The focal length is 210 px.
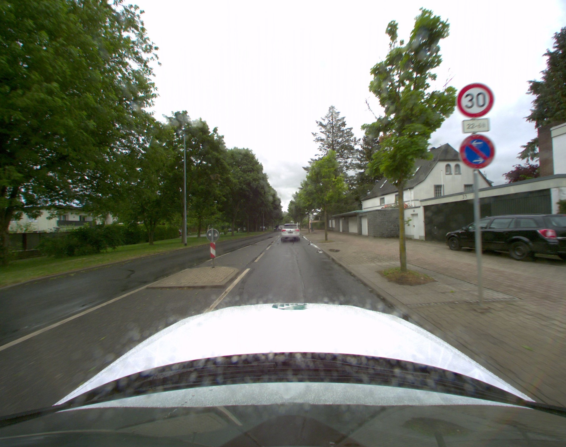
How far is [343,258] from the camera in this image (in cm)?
896

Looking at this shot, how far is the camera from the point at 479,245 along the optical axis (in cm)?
803

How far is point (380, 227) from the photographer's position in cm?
1759

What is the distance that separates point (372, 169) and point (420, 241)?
10205 mm

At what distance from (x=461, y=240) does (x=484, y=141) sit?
695cm

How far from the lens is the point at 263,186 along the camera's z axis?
31.7 meters

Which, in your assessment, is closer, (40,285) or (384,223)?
(40,285)

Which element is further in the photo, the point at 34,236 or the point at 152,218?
the point at 152,218

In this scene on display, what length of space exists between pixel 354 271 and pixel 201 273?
4.69 meters

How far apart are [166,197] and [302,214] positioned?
132ft

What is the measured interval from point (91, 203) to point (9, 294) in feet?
48.3

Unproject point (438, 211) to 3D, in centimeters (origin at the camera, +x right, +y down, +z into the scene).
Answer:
(1029, -76, 1388)

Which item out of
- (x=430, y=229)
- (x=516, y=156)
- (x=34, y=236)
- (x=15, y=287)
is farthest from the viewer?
(x=516, y=156)

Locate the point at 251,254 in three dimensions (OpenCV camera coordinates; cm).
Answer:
(-156, 156, 1087)

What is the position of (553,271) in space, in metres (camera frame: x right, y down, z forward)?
(6.63, 1.16, 5.10)

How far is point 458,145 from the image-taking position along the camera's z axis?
3.59 m

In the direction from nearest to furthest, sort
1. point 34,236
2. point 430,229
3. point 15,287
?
point 15,287 < point 430,229 < point 34,236

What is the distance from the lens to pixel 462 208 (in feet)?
39.3

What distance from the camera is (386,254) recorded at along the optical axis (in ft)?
30.3

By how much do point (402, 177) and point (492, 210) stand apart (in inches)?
313

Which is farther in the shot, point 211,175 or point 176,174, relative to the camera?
point 211,175

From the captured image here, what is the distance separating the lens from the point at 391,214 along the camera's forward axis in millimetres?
18024

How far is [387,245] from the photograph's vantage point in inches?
469
